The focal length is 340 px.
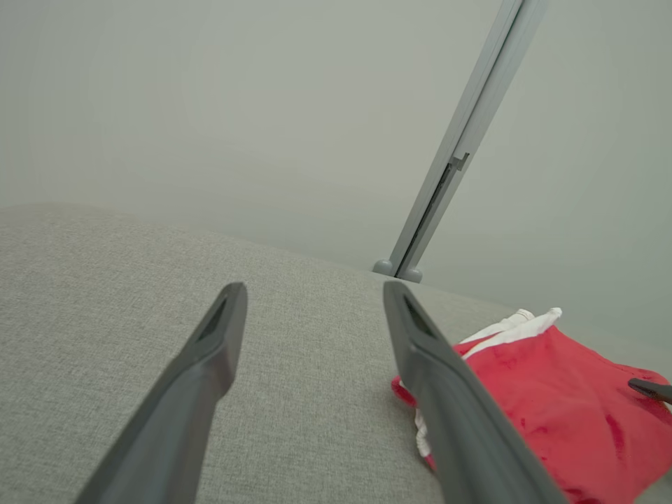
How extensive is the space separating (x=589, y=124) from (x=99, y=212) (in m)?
0.813

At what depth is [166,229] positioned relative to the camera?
0.389 meters

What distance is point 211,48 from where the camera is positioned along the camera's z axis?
1.925 feet

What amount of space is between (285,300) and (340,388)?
0.106 m

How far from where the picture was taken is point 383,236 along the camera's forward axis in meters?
0.754

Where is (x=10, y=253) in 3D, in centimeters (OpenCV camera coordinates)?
(-27.6, 0.0, 27.2)

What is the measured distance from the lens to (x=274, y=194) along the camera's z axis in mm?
707

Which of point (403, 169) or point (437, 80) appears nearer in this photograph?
point (437, 80)

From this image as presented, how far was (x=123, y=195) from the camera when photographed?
0.703 meters

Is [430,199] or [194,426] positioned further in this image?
[430,199]

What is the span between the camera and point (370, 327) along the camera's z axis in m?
0.315

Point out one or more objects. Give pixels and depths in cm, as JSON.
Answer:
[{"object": "garment", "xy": [561, 400], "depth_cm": 25.4}]

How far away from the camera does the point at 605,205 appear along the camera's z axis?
720mm

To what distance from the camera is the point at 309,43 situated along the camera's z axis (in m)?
0.586

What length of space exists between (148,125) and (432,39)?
1.741ft

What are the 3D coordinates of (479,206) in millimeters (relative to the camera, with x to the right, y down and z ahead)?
(294, -94, 725)

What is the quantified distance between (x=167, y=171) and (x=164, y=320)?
1.733 ft

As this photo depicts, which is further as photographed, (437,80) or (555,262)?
(555,262)
